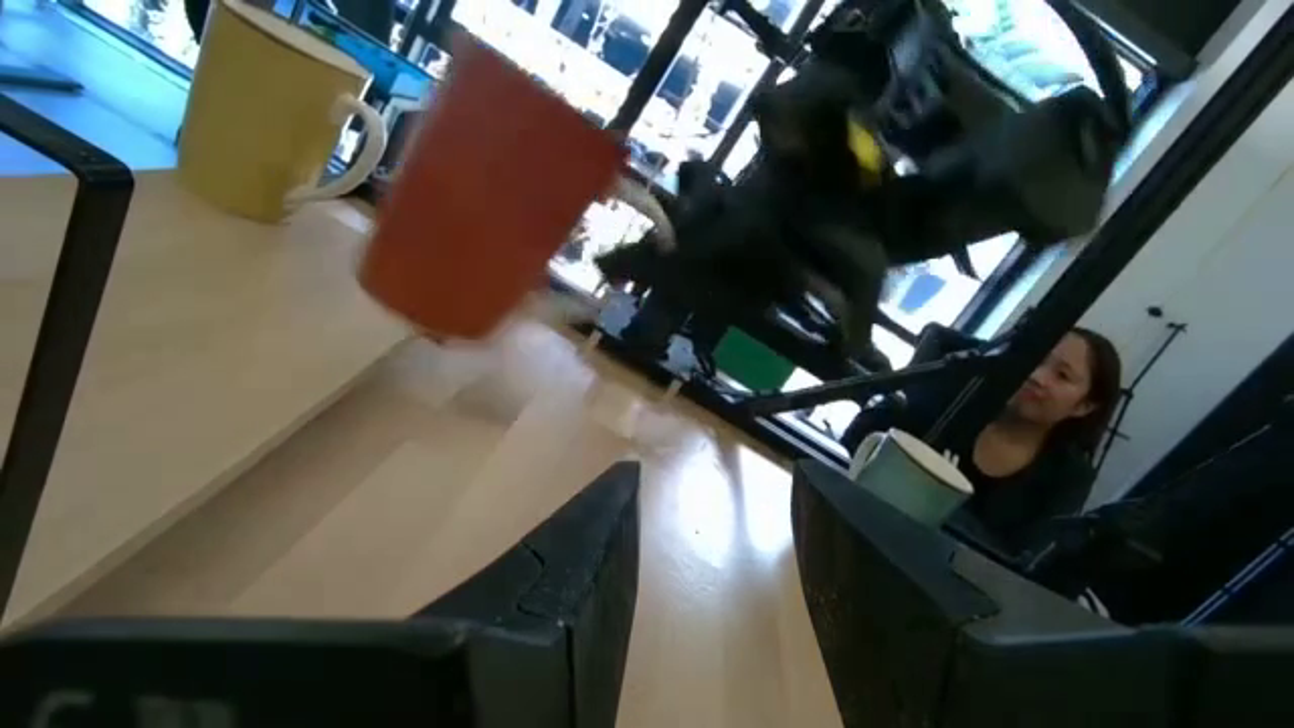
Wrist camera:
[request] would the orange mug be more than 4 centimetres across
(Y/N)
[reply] Y.
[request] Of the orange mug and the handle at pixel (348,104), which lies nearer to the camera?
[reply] The orange mug.
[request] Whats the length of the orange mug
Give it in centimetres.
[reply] Approx. 12.1 centimetres.
